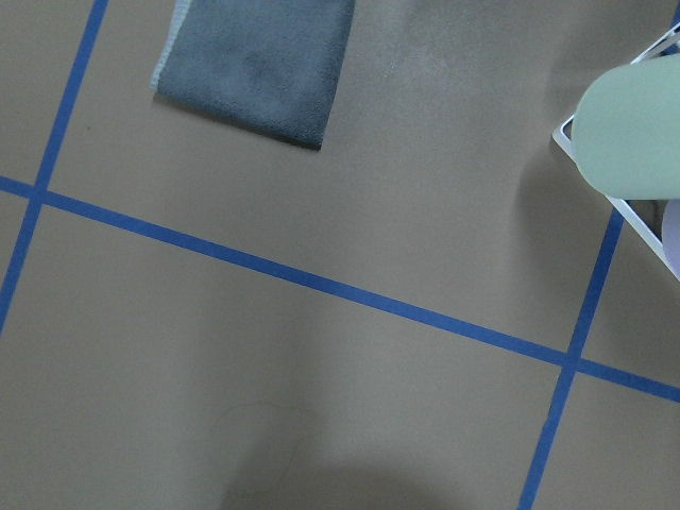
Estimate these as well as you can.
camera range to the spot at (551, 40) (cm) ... 34.9
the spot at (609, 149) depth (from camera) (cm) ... 26.5
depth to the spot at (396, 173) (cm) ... 35.1
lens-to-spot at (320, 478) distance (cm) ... 35.1
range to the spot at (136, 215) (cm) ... 35.4
